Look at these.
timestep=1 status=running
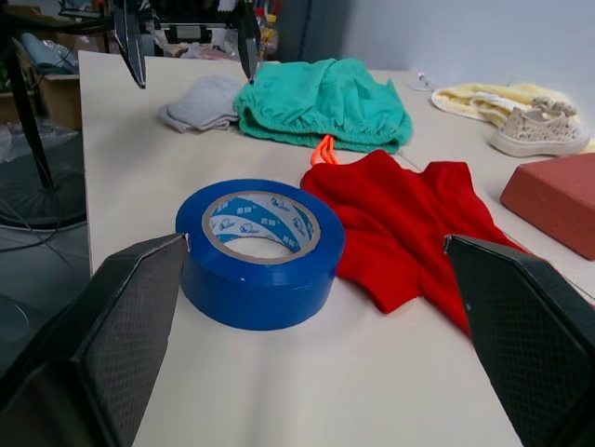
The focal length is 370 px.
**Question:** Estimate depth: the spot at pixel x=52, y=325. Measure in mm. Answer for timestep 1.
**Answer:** about 56 millimetres

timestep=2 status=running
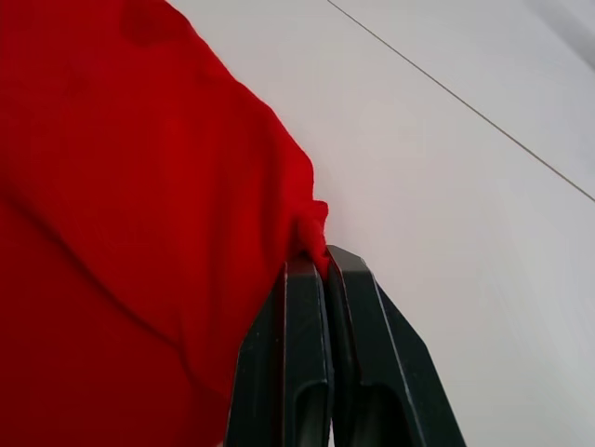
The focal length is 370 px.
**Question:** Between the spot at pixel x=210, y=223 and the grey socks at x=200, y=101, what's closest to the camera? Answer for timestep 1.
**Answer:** the spot at pixel x=210, y=223

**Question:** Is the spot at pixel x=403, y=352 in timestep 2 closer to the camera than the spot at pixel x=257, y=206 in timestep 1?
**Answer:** yes

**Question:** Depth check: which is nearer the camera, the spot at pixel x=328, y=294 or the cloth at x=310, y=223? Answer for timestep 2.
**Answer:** the spot at pixel x=328, y=294

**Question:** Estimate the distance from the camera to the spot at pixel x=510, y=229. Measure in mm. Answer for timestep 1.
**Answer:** about 388 millimetres

